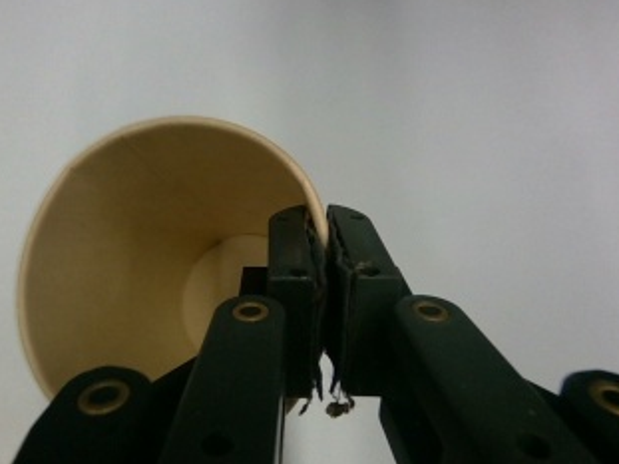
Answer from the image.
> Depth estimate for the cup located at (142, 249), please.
12.2 centimeters
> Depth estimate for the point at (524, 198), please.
18.4 centimeters
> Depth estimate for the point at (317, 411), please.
16.1 centimeters
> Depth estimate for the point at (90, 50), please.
20.7 centimeters
